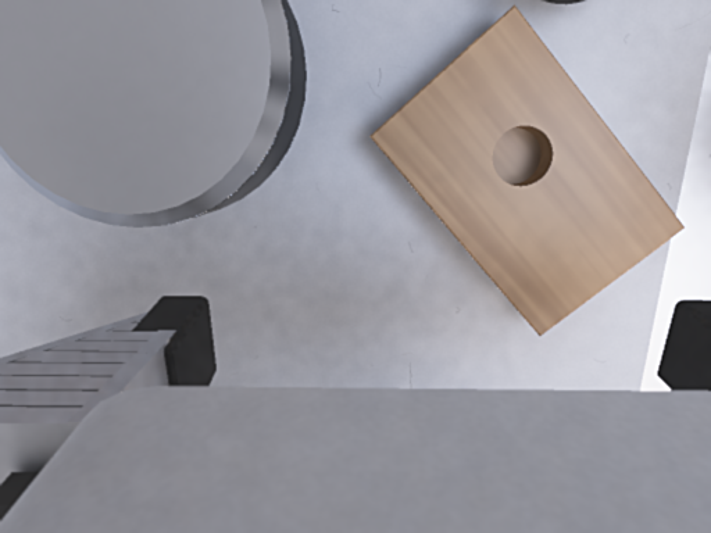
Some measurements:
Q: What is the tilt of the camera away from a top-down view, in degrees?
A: 13°
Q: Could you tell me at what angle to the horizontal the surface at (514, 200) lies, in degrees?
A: 0°
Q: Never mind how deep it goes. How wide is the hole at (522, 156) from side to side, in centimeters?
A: 1.7 cm
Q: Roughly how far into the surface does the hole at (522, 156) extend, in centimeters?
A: 1.1 cm
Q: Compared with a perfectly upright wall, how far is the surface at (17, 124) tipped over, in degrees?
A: 90°
